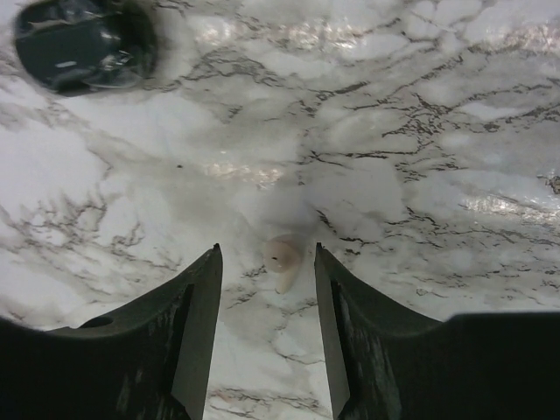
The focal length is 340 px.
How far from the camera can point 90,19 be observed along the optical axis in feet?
0.437

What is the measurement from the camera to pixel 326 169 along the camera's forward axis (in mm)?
153

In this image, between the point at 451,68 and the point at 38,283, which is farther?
the point at 38,283

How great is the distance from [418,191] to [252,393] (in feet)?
0.570

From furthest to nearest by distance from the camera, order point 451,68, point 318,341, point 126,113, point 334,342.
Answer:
point 318,341 > point 126,113 > point 451,68 > point 334,342

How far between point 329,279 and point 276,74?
8.8 centimetres

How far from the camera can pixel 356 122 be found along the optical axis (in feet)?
0.462

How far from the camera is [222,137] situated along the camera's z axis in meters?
0.162

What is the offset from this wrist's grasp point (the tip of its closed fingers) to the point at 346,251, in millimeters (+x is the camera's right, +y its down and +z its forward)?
(37, -1, 16)

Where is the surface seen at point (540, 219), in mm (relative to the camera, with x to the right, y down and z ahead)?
(102, 3, 134)

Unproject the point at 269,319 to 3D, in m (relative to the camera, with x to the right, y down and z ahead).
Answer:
(-0.007, 0.062, 0.198)

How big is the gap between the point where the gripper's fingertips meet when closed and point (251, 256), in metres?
0.037

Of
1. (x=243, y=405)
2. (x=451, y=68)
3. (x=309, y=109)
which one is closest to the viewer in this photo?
(x=451, y=68)

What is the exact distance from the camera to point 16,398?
4.0 centimetres

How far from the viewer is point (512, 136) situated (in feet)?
0.412

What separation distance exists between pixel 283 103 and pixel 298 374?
0.157 metres

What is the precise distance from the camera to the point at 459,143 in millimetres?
132

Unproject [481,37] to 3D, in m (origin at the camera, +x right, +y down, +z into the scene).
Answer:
(0.069, -0.060, 0.117)

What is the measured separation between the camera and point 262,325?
0.201m

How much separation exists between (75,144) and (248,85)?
0.365 feet

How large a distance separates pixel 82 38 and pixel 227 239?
109 mm

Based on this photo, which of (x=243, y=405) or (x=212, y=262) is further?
(x=243, y=405)

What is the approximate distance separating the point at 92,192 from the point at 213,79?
0.107 metres

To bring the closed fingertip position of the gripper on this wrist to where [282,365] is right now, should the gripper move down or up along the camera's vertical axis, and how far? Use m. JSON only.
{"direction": "down", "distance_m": 0.074}

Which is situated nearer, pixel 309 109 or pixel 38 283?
pixel 309 109

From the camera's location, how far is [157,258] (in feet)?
0.677

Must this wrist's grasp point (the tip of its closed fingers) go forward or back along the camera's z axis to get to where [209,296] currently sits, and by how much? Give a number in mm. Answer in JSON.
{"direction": "back", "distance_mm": 27}
